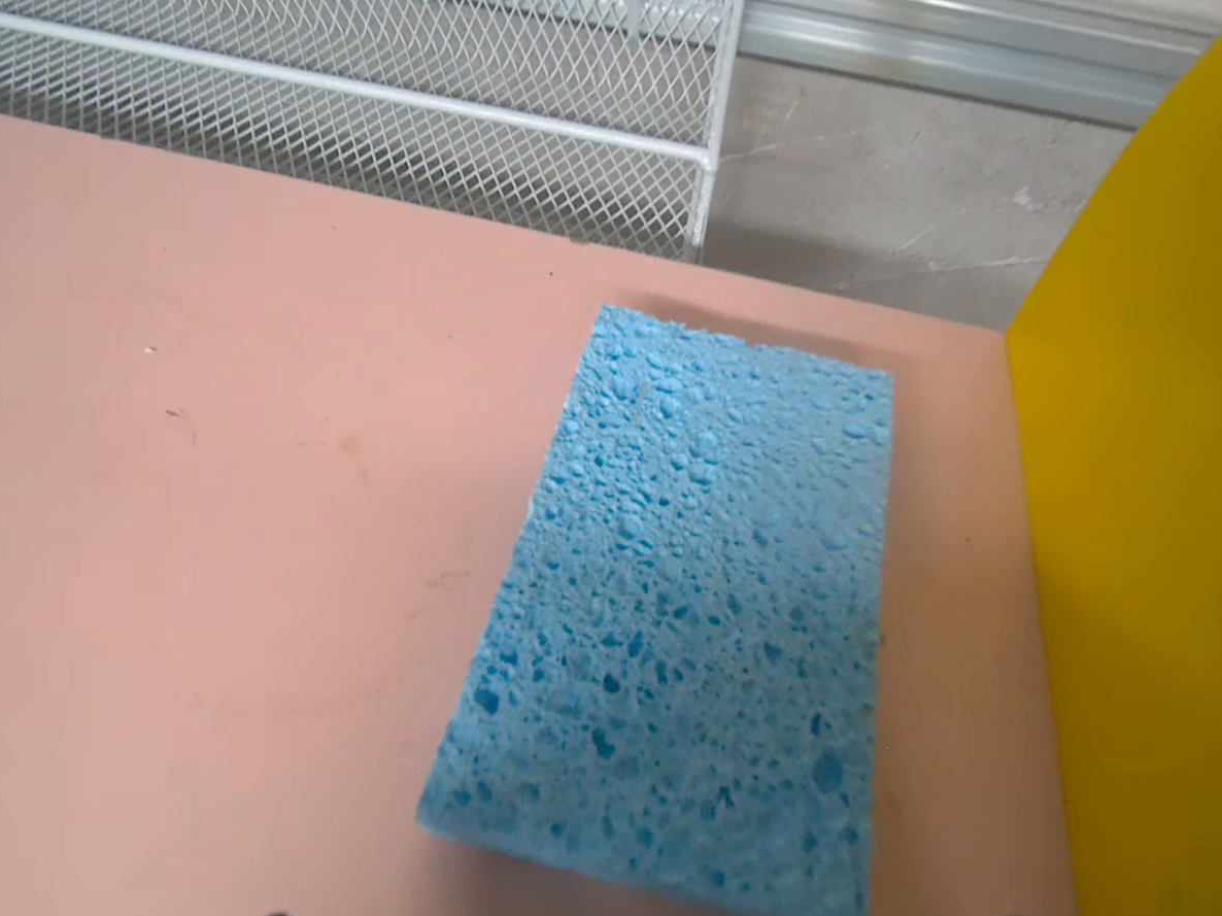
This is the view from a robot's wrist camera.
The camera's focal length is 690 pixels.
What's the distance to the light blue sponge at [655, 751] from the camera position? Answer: Approx. 4.8 in
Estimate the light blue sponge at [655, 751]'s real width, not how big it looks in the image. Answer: Approx. 2.9 in
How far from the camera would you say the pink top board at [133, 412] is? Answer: Approx. 6.3 in
